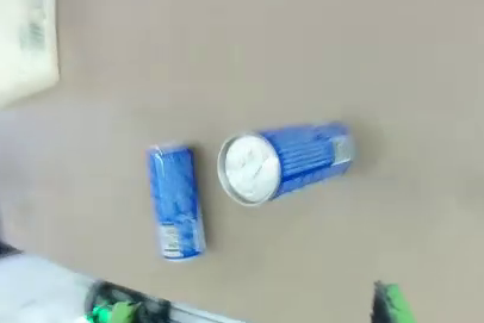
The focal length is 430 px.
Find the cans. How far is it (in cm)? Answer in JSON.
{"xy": [175, 202], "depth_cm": 48.3}
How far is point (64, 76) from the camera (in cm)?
65.3
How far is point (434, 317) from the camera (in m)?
0.380
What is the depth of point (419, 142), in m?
0.363
